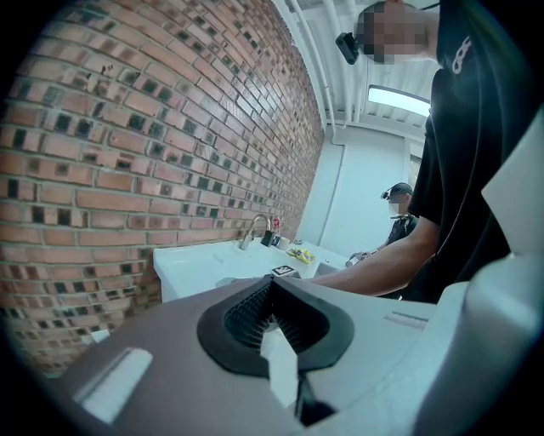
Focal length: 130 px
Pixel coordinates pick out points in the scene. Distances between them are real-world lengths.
the spot at (349, 169) distance from the spot at (191, 204) ... 2054 mm
the spot at (299, 166) distance from viewpoint ... 1338 mm
camera-nearest of the spot at (230, 104) and the spot at (349, 169) ... the spot at (230, 104)
the spot at (191, 204) vs the spot at (176, 144) depth delta ... 133 mm
the spot at (291, 155) depth estimate ... 1091 mm
